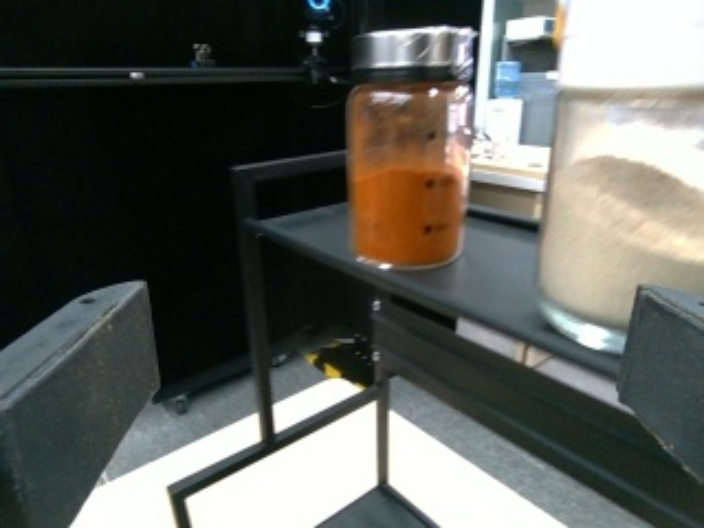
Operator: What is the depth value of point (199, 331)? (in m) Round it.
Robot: 1.5
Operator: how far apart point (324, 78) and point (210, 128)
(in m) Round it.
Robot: 0.4
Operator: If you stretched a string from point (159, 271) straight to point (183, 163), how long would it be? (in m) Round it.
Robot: 0.3
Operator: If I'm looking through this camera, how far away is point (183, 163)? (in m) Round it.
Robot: 1.3
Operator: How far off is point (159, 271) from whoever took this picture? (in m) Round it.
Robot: 1.4
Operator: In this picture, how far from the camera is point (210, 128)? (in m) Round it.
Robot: 1.4
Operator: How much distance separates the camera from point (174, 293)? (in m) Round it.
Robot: 1.4
